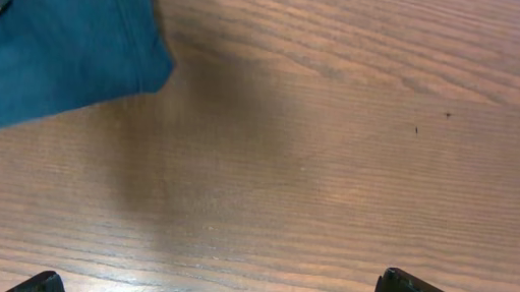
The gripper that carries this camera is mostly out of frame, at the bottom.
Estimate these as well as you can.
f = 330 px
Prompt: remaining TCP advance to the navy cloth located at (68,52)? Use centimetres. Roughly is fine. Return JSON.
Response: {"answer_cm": 14}

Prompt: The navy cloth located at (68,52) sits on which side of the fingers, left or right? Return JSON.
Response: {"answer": "left"}

